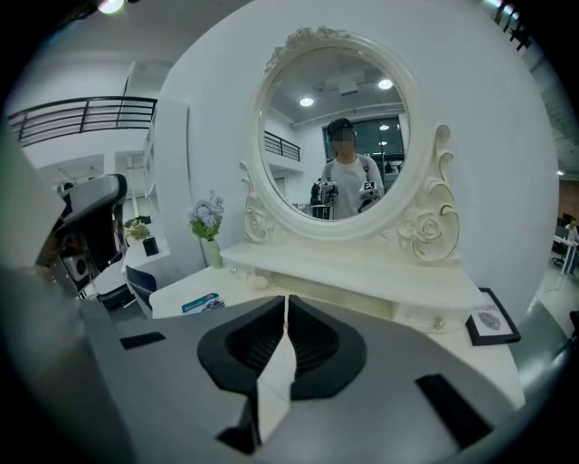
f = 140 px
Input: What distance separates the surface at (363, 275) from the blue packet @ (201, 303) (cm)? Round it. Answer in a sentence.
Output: The distance separating the surface at (363, 275) and the blue packet @ (201, 303) is roughly 44 cm.
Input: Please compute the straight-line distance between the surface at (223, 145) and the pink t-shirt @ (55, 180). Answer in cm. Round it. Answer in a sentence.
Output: I don't see the pink t-shirt anywhere in the frame.
